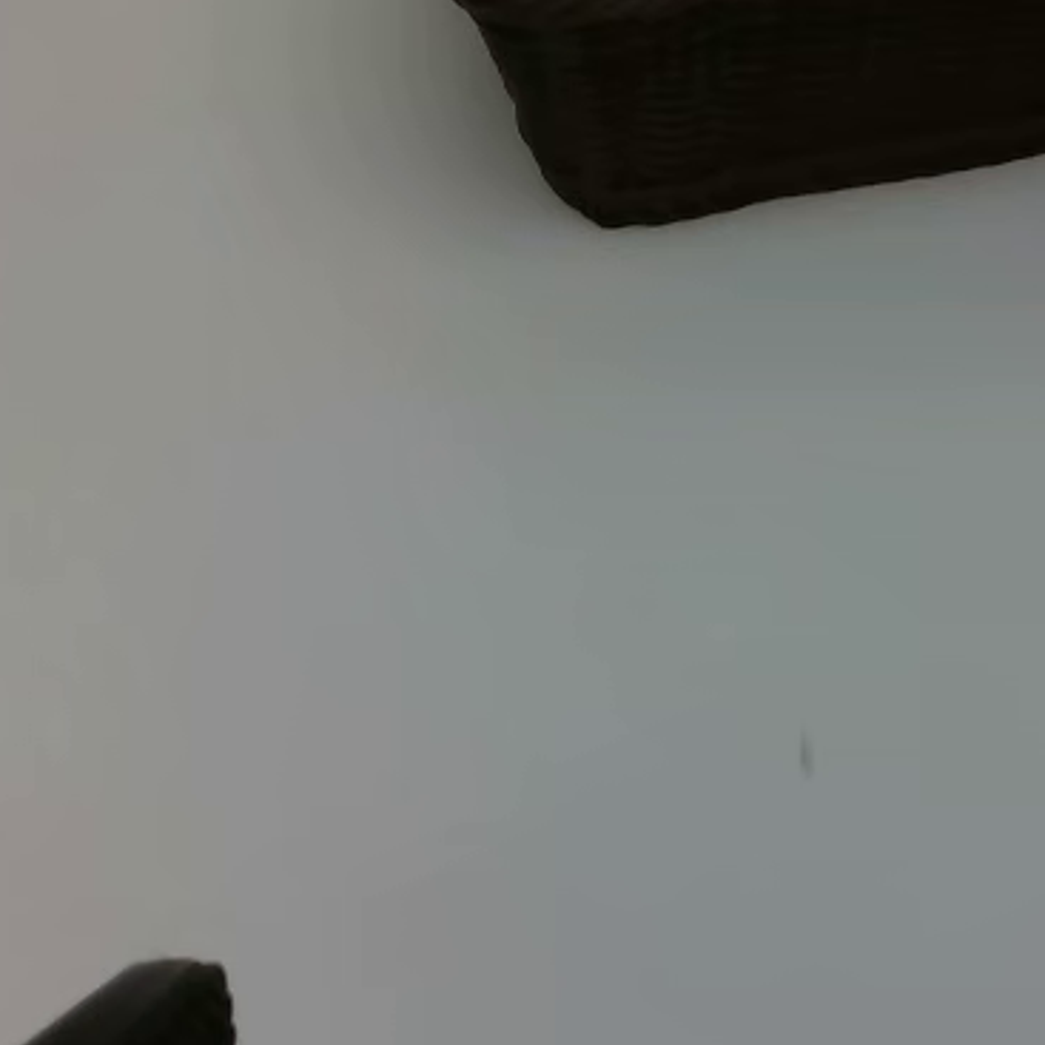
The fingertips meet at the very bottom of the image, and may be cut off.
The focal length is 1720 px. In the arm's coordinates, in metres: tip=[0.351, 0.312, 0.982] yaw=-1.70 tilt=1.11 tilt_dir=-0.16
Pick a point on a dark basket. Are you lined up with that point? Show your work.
Dark basket: pixel (909, 52)
Going straight down, the gripper lands: below the image
Gap right in the image ~ 0.050 m
Gap up in the image ~ 0.362 m
Image right, in the arm's axes = (cos(yaw), sin(yaw)) = (cos(-1.70), sin(-1.70)) = (-0.129, -0.992)
Image up, in the arm's axes = (-sin(yaw), cos(yaw)) = (0.992, -0.129)
Move = gap right * image right + gap up * image up = 0.050 * (-0.129, -0.992) + 0.362 * (0.992, -0.129) = (0.353, -0.096) m
Target = tip + move = (0.351, 0.312) + (0.353, -0.096) = (0.704, 0.216) m
Distance to move = sqrt(0.353**2 + (-0.096)**2) = 0.366 m
Lined up (within 0.02 m)? 0.366 >= 0.02, so no
